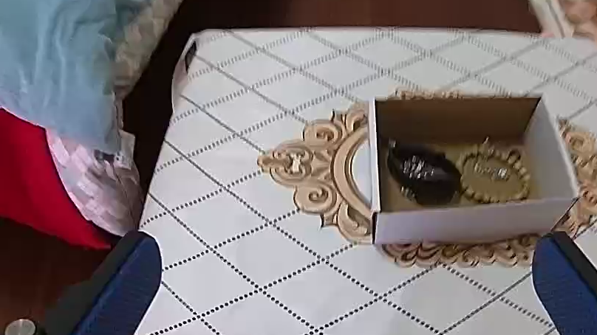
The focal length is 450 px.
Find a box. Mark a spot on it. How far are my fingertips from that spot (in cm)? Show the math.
Where the fingertips would meet: pixel (343, 220), depth ~ 13.1 cm
Box: pixel (437, 122), depth ~ 45.5 cm
Forward = object depth - fingertip depth = 45.5 - 13.1 = 32.4 cm
Right of the fingertips ~ 9.4 cm
Down from the fingertips ~ -1.5 cm
Straight-line distance = sqrt(forward**2 + right**2 + down**2) = sqrt(32.4**2 + 9.4**2 + (-1.5)**2) = 33.8 cm
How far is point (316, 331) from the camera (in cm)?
35.4
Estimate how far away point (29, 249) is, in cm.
85.0
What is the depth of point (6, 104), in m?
0.43
